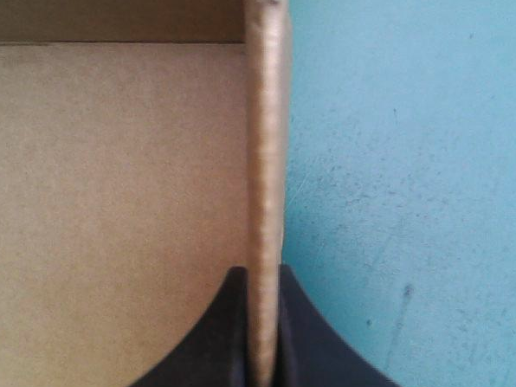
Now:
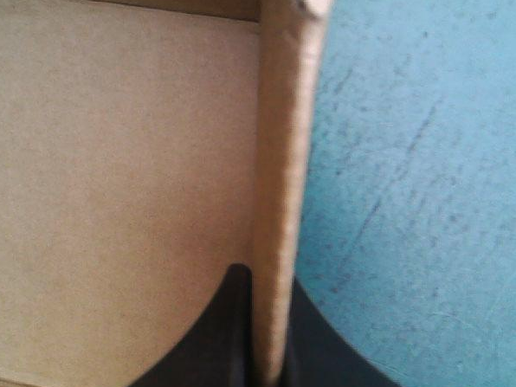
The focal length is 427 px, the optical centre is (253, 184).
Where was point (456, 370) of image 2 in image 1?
hidden
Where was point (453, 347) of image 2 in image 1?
hidden
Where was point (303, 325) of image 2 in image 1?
on the gripper
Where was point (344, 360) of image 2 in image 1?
on the gripper
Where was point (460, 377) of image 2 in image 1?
hidden
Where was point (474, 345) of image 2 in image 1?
hidden
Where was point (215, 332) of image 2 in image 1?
on the gripper
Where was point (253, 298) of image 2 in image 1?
on the gripper
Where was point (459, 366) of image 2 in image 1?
hidden
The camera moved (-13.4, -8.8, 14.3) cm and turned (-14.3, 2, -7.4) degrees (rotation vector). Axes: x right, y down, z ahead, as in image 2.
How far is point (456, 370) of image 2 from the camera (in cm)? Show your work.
Match in image 1: hidden, so can't triangulate
Depth ≈ 21.5 cm
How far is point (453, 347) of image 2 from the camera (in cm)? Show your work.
Match in image 1: hidden, so can't triangulate
Depth ≈ 21.4 cm
